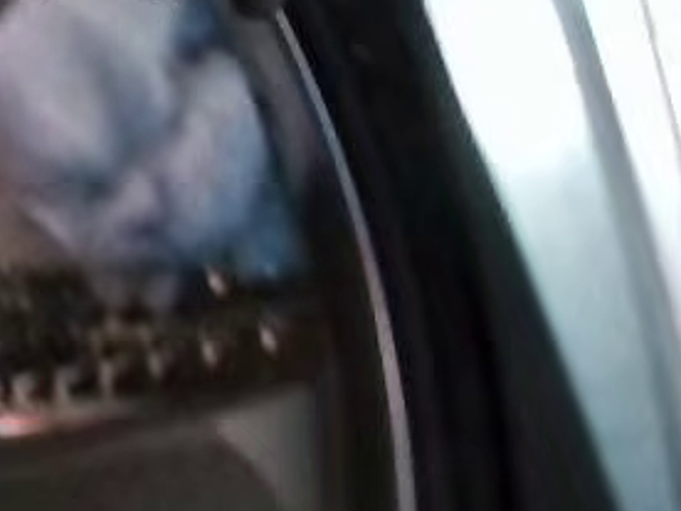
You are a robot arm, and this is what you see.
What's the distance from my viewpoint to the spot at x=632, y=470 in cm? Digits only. 19.3
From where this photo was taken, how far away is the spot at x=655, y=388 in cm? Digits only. 19.3
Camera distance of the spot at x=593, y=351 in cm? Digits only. 19.2
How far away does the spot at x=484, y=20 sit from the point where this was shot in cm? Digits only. 18.3
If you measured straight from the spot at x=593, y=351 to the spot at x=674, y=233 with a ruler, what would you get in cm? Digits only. 3.2
